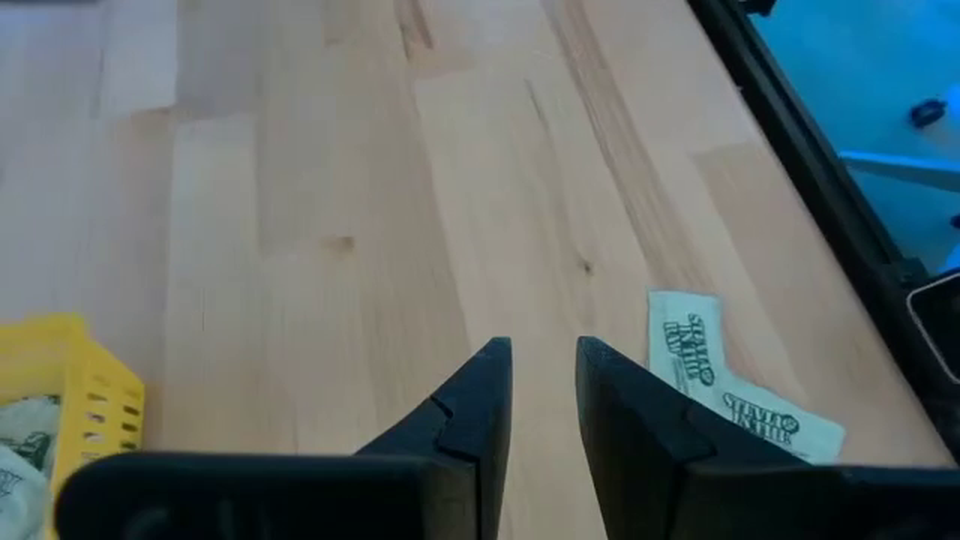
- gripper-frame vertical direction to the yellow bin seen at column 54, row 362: down
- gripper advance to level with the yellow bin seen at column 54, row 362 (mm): 68
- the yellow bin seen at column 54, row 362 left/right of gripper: left
